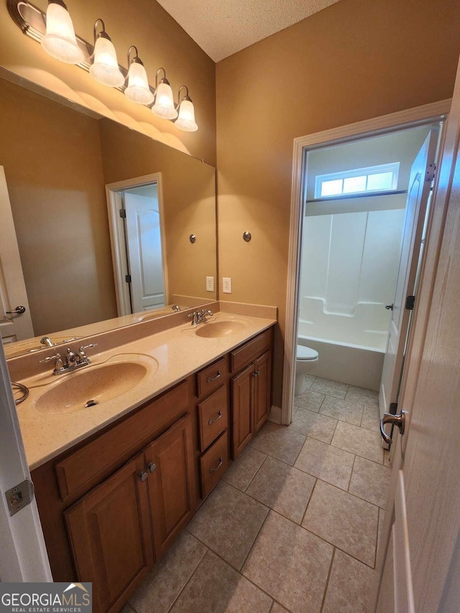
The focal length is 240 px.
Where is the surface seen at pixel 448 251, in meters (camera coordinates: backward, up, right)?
(-0.46, 0.10, 0.41)

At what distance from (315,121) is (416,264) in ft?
3.55

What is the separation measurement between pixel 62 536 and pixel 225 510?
91 cm

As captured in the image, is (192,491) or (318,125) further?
(318,125)

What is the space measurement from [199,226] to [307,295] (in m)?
2.16

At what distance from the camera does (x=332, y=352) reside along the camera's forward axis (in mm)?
2572

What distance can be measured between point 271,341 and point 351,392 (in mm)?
1195

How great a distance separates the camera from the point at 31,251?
1.03 meters

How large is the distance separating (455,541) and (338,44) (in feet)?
6.96

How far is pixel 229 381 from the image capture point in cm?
143

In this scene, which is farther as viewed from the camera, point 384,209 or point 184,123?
point 384,209

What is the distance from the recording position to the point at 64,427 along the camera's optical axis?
0.72 metres

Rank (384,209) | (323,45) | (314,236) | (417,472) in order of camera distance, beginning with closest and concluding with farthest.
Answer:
(417,472), (323,45), (384,209), (314,236)

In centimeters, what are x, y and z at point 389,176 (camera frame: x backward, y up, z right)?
(-271, 145, 177)

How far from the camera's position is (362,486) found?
147cm

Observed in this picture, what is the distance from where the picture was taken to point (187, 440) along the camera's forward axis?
3.70 ft

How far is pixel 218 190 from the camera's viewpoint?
1.98 metres

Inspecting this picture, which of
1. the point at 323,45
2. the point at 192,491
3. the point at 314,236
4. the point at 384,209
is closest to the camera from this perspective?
the point at 192,491

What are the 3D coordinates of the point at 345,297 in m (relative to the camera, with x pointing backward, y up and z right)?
(-3.27, 0.12, 1.55)

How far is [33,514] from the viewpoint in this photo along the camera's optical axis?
0.48 metres

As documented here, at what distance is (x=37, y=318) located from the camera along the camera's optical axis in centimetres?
107

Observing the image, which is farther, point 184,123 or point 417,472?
point 184,123

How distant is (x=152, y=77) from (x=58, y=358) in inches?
63.2
